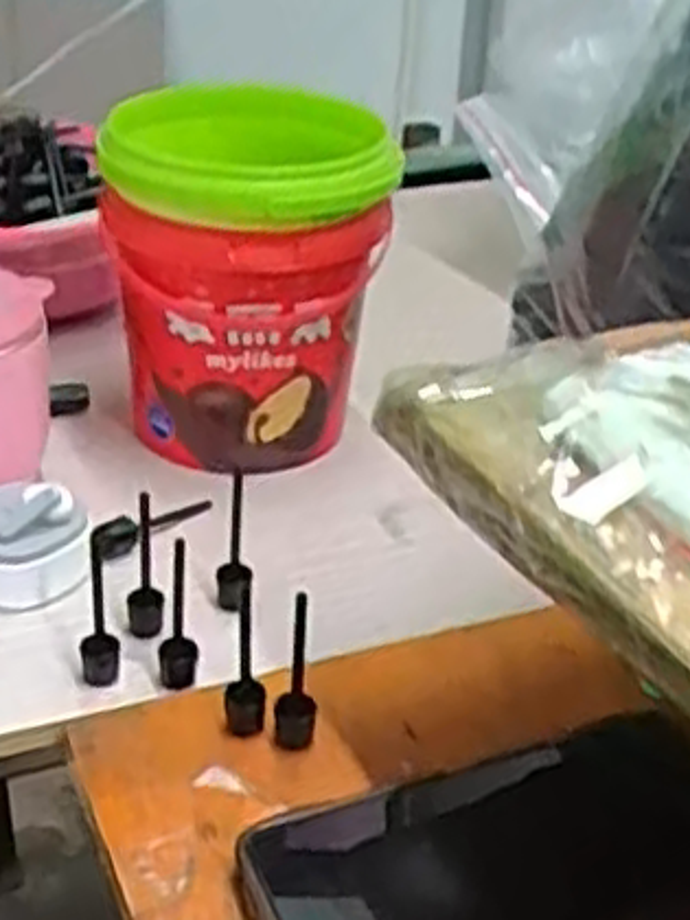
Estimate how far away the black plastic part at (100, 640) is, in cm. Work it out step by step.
Endpoints: (95, 537), (94, 687)
Physical size ≈ 5.6 cm
Size in the image = √((95 - 94)² + (687 - 537)²) = 150 px
Focal length ≈ 1300 px
Distance from the camera = focal length × physical size / size in the image = 1300 × 5.6 / 150 = 48.5 cm
